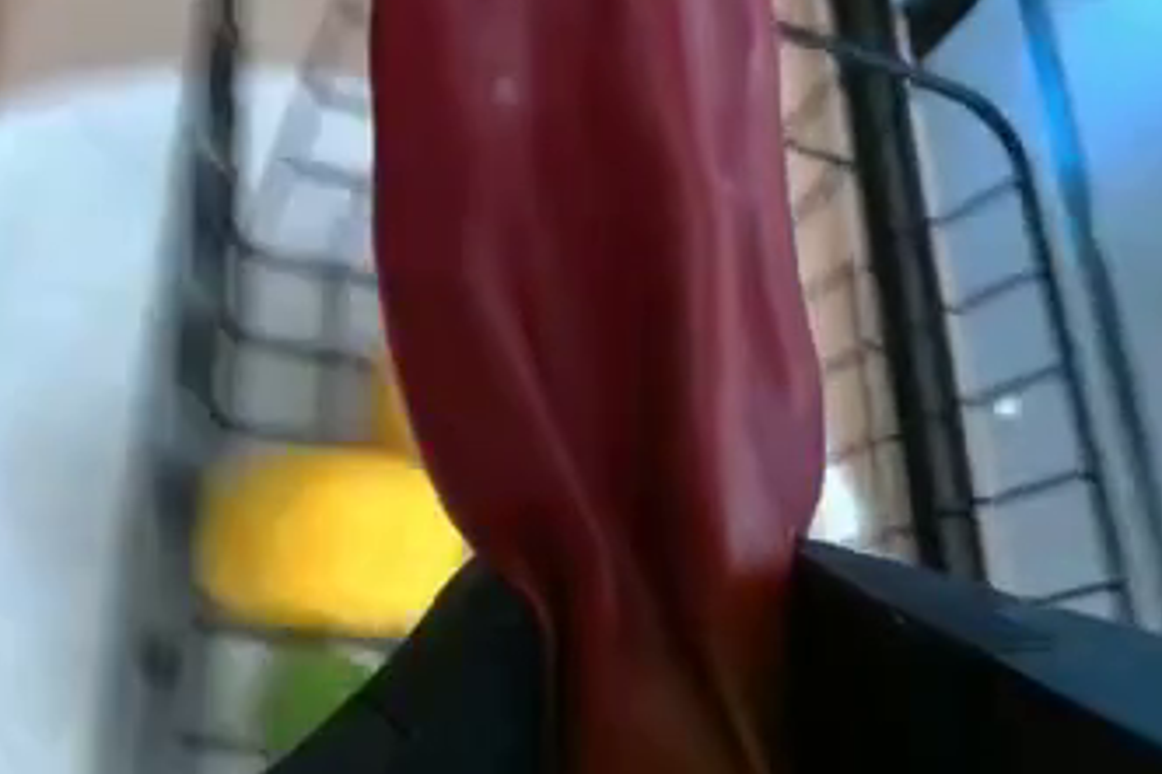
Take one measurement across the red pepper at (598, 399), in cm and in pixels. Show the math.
Actual size ≈ 3.5 cm
Endpoints: (413, 422), (816, 374)
Size in pixels = sqrt((816 - 413)^2 + (422 - 374)^2) = 406 px
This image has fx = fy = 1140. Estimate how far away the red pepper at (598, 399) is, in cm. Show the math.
Distance from the camera = focal length * actual size / size in pixels = 1140 * 3.5 / 406 = 9.8 cm
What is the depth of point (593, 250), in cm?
9.1
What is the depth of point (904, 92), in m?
0.504
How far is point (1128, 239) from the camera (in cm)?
217.2
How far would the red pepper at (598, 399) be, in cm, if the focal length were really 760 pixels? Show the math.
Distance from the camera = focal length * actual size / size in pixels = 760 * 3.5 / 406 = 6.6 cm
